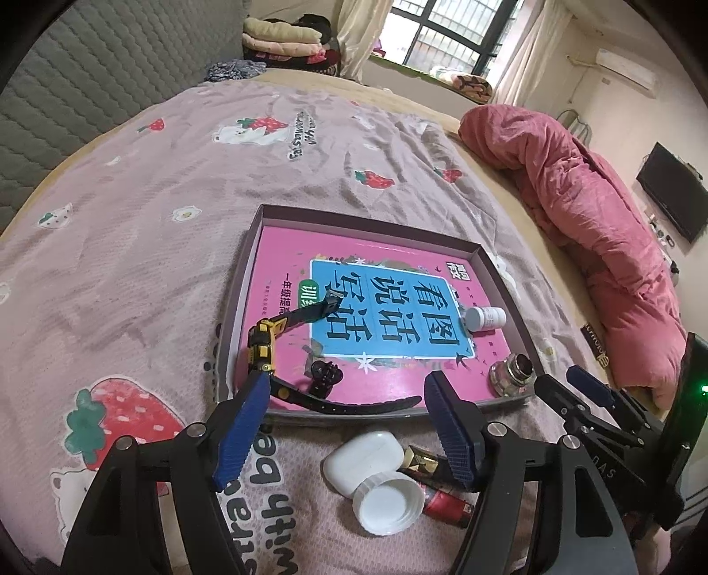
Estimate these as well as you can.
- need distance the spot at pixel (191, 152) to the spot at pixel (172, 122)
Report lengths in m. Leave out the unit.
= 0.172
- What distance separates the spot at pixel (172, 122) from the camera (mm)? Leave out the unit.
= 389
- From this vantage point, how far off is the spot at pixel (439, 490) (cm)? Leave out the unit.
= 17.8
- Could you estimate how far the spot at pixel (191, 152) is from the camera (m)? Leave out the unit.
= 0.350
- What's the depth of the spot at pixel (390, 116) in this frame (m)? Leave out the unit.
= 0.767
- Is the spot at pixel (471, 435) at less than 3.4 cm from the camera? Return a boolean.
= False
